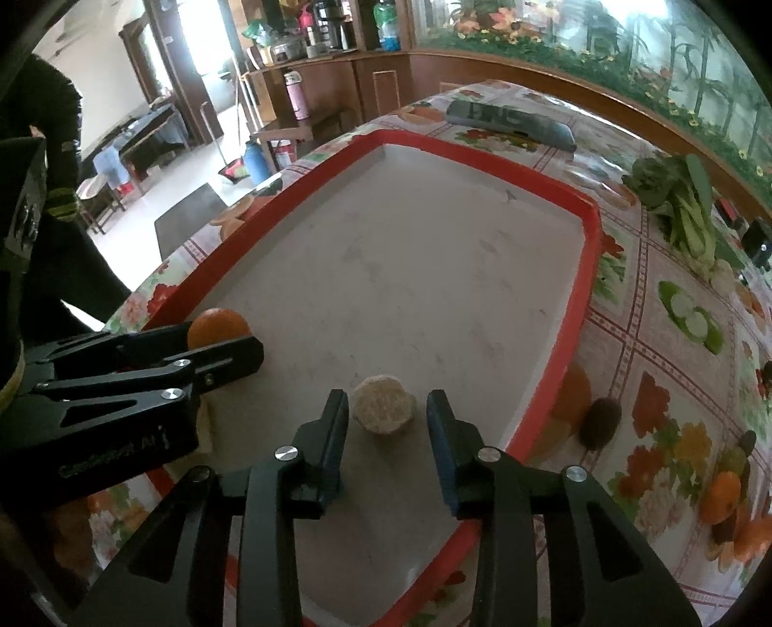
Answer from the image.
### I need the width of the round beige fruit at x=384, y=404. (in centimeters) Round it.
2

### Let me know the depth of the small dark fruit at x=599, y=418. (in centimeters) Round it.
11

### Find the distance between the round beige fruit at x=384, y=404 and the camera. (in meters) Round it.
0.11

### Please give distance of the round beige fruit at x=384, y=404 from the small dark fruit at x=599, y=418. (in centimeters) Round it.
10

